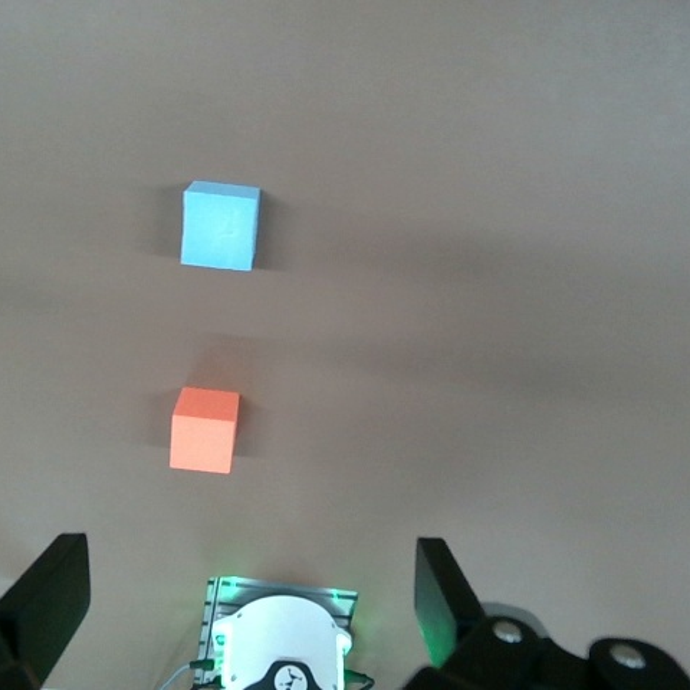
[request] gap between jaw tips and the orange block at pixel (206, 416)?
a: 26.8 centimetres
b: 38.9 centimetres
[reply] b
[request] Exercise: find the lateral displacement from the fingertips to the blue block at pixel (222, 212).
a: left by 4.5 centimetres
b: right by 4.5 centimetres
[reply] a
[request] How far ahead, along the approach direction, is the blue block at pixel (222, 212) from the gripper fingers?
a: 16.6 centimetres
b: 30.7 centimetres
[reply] b
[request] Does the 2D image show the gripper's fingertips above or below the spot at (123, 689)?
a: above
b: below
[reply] a
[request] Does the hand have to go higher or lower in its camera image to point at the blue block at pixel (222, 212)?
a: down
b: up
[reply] b
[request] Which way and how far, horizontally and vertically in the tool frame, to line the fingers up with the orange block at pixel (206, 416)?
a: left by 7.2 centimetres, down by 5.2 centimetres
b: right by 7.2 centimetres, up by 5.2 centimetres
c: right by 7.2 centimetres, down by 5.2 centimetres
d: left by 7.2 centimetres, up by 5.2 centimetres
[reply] a
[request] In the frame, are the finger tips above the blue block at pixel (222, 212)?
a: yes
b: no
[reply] b
